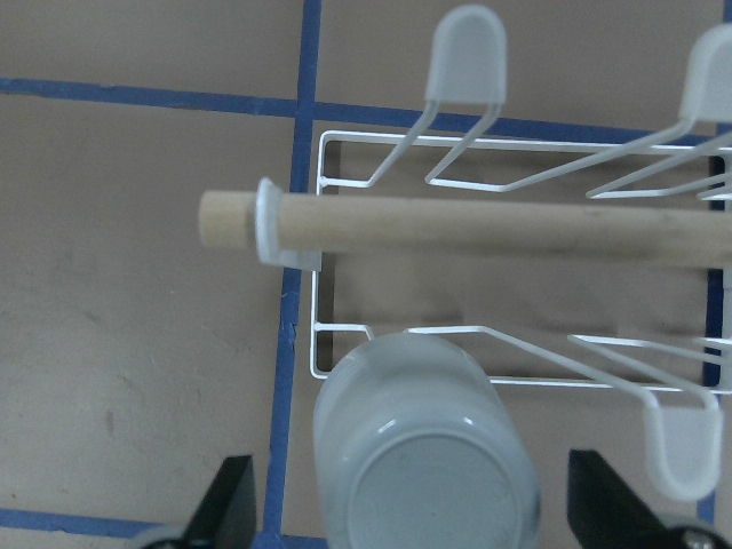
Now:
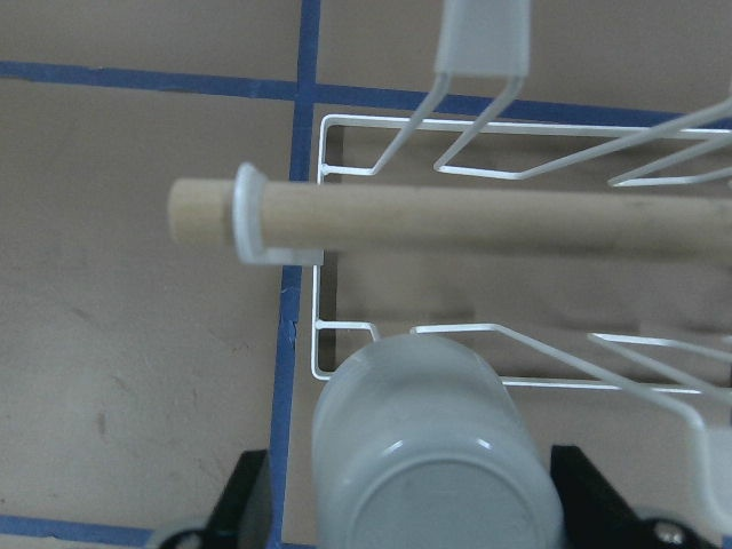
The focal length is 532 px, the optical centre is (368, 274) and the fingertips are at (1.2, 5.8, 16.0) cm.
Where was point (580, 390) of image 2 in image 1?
[561, 388]
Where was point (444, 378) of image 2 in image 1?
[433, 368]
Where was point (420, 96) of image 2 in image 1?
[413, 115]
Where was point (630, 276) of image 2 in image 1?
[607, 281]
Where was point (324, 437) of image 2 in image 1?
[325, 422]
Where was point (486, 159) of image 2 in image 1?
[473, 173]
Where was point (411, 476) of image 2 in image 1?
[404, 450]
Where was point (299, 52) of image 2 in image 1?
[299, 72]
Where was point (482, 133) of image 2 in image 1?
[470, 148]
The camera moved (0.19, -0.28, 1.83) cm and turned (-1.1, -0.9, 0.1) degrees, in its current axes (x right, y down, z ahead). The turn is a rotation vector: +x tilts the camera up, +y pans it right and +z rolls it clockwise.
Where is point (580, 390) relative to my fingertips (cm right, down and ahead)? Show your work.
Same point in image 1: (561, 388)
Lens distortion: small
Corrected for the turn = (561, 388) rotated by (1.1, 0.9, -0.1) degrees = (570, 378)
Disparity in y = 378 − 390 = -12 px
Pixels from centre = 378 − 274 = 104 px
Depth = (focal length × move down − pixels from centre × move ahead) ÷ disparity = (532 × (-0.28) − 104 × 1.83) ÷ (-12) = (-148.96 − 190.32) ÷ (-12) = -339.28 ÷ (-12) = 28.3 cm
Right of the camera = (x − centre x) × depth ÷ focal length = (580 − 368) × 28.3 ÷ 532 = 11.3 cm
Down from the camera = (y − centre y) × depth ÷ focal length = (390 − 274) × 28.3 ÷ 532 = 6.2 cm
From the fingertips = (right, down, depth) − fingertips = (11.3, 6.2, 28.3) − (1.2, 5.8, 16.0) = (10.1, 0.4, 12.3) cm
Between the fingers? no
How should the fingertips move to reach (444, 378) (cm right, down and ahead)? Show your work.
Same point in image 1: (433, 368)
Lens distortion: small
Corrected for the turn = (433, 368) rotated by (1.1, 0.9, -0.1) degrees = (441, 358)
Disparity in y = 358 − 378 = -20 px
Pixels from centre = 358 − 274 = 84 px
Depth = (focal length × move down − pixels from centre × move ahead) ÷ disparity = (532 × (-0.28) − 84 × 1.83) ÷ (-20) = (-148.96 − 153.72) ÷ (-20) = -302.68 ÷ (-20) = 15.1 cm
Right of the camera = (x − centre x) × depth ÷ focal length = (444 − 368) × 15.1 ÷ 532 = 2.2 cm
Down from the camera = (y − centre y) × depth ÷ focal length = (378 − 274) × 15.1 ÷ 532 = 3.0 cm
From the fingertips = (right, down, depth) − fingertips = (2.2, 3.0, 15.1) − (1.2, 5.8, 16.0) = (1.0, -2.8, -0.9) cm
Between the fingers? no
